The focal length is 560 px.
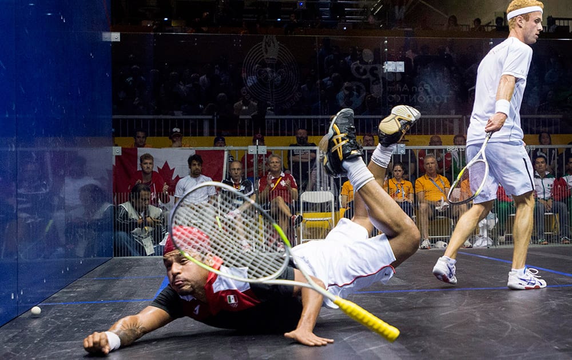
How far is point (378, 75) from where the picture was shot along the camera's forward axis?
6.98 m

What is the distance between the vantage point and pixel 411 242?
2074 mm

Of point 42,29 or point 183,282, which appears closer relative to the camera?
point 183,282

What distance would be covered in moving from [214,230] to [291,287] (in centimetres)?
37

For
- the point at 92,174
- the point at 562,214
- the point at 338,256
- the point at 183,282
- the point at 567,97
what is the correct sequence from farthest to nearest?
the point at 567,97 > the point at 562,214 > the point at 92,174 > the point at 338,256 > the point at 183,282

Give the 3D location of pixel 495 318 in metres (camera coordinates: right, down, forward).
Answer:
(0.77, 0.51, 2.05)

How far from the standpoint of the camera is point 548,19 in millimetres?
8539

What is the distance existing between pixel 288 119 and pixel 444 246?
8.55 feet

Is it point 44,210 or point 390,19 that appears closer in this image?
point 44,210

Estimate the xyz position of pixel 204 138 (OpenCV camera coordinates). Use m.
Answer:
(-1.03, -0.53, 7.07)

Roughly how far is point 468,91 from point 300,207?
3.14 metres

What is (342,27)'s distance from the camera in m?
8.09

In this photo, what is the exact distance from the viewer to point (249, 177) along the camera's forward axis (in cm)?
580

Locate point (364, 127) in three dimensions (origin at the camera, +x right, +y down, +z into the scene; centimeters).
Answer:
(97, -66, 694)

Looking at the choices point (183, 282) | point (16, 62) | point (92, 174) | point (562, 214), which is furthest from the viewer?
point (562, 214)

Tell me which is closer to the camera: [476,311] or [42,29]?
[476,311]

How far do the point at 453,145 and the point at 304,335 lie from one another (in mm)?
5255

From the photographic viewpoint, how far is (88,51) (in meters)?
4.25

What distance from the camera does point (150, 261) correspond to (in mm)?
4844

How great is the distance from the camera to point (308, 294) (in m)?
1.79

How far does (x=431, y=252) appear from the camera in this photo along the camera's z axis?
504 centimetres

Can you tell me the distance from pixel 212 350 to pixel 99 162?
335cm

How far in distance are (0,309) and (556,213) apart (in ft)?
17.7
